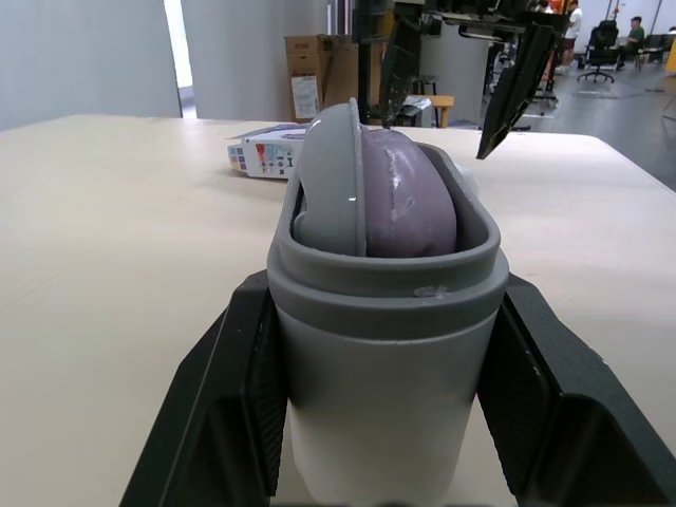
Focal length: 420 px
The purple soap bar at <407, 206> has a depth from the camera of 0.071m.
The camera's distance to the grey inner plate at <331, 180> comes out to 0.071m.
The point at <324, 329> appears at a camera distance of 0.065m.
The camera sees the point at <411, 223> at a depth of 0.071m.
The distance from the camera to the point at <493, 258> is 0.067m.
